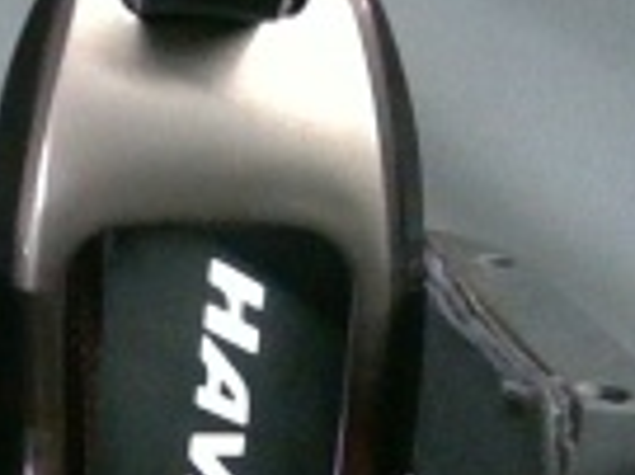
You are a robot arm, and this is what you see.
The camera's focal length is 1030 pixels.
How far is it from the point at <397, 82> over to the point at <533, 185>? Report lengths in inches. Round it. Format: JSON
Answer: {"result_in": 2}
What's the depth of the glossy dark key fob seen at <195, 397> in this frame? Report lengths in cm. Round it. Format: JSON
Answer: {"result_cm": 8}
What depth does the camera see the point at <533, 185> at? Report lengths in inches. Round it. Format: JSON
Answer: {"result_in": 5}
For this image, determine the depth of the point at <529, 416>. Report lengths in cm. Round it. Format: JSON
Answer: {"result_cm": 7}
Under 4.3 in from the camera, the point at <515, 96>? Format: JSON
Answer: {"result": false}
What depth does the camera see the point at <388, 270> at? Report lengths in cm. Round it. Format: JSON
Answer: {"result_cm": 8}
